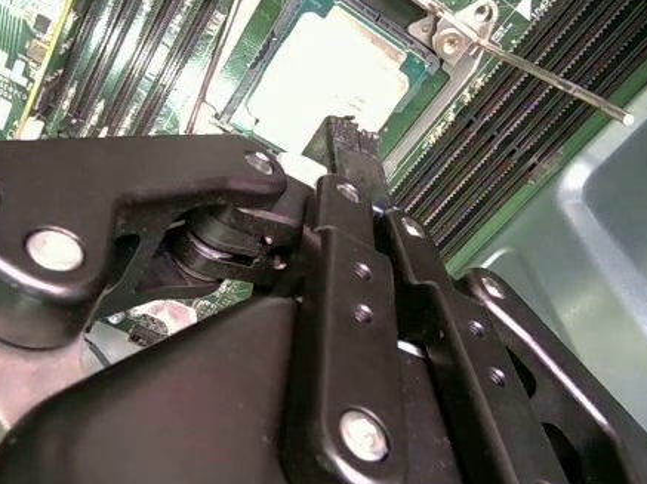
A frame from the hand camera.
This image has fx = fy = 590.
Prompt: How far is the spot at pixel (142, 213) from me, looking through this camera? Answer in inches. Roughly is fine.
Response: It's 4in away.

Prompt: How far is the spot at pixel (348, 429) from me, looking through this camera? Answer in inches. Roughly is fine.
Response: It's 3in away.

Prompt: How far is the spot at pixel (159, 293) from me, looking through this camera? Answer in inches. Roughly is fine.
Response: It's 5in away.

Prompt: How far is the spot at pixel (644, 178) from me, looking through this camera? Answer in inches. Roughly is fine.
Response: It's 8in away.

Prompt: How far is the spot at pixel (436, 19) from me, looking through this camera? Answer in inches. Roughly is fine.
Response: It's 7in away.

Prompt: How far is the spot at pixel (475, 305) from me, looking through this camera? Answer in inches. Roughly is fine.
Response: It's 4in away.

